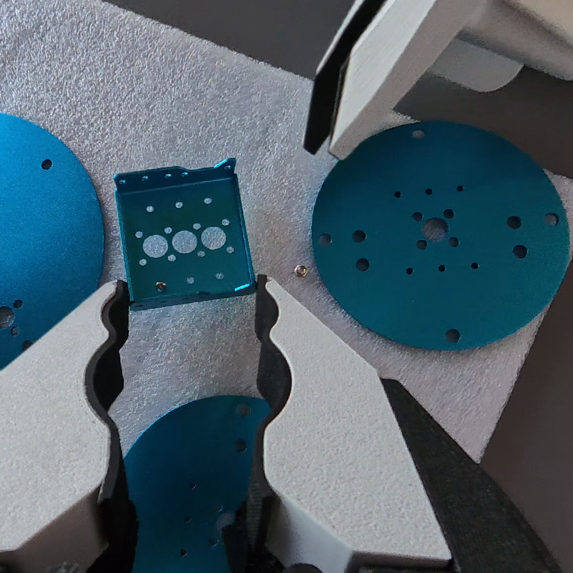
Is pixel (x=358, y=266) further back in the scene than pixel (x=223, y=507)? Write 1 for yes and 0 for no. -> 1
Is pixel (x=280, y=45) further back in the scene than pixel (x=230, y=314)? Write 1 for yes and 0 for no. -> 1
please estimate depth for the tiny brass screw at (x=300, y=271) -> 162 mm
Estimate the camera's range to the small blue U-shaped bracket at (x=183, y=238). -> 153 mm
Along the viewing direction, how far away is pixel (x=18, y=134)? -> 170 mm
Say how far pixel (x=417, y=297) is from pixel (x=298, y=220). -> 47 mm
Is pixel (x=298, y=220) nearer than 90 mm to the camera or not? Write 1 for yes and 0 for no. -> 0
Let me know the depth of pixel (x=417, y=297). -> 162 mm
